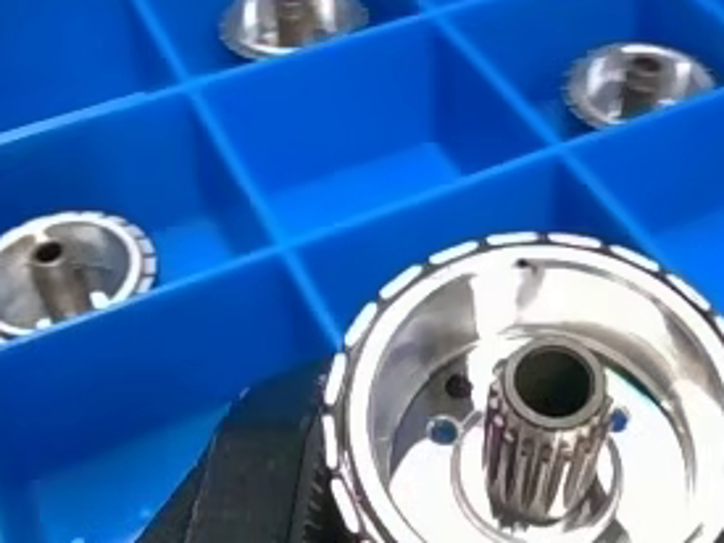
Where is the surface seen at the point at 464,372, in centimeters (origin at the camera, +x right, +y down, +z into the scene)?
(0.9, 0.9, 9.1)

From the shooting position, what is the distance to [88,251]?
0.601 feet

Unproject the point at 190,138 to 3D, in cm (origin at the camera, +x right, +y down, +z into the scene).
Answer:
(-3.1, -2.4, 19.2)

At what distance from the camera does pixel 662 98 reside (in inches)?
8.13

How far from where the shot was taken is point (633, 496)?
82 millimetres

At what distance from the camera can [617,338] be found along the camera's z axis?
89mm

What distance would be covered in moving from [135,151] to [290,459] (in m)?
0.122

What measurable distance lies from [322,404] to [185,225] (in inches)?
4.78

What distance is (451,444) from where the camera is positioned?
87 millimetres

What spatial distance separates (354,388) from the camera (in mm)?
84

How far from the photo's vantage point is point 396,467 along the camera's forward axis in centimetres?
8.6

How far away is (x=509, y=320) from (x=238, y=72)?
0.373 ft

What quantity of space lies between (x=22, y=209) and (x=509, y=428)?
132 mm

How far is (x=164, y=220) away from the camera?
199 mm

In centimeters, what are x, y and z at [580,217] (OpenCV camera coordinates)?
(3.7, -0.9, 17.7)

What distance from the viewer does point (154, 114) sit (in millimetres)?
188
